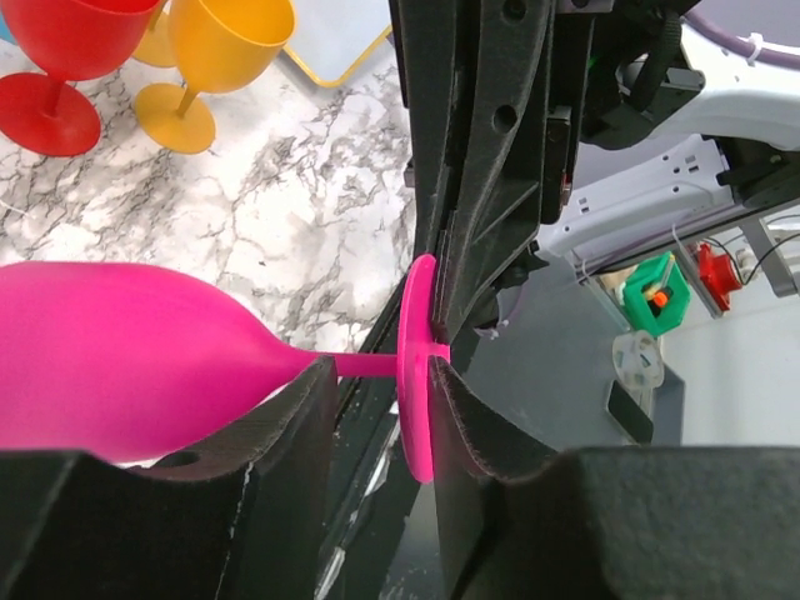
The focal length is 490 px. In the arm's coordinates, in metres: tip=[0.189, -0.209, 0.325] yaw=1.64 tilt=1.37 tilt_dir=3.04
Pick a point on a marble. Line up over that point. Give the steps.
Marble: pixel (290, 215)
Spot straight below the gripper: (134, 466)
Error right in the image: about 0.099 m
Error up in the image: about 0.269 m
Image right, in the arm's axes = (cos(yaw), sin(yaw)) = (cos(1.64), sin(1.64)) = (-0.069, 0.998)
Image up, in the arm's axes = (-sin(yaw), cos(yaw)) = (-0.998, -0.069)
Move = error right * image right + error up * image up = 0.099 * (-0.069, 0.998) + 0.269 * (-0.998, -0.069) = (-0.275, 0.080) m
Goal = tip + move = (0.189, -0.209) + (-0.275, 0.080) = (-0.086, -0.129) m
Distance to move = sqrt((-0.275)^2 + 0.080^2) = 0.286 m
Already lined up (within 0.02 m)? 0.286 >= 0.02, so no
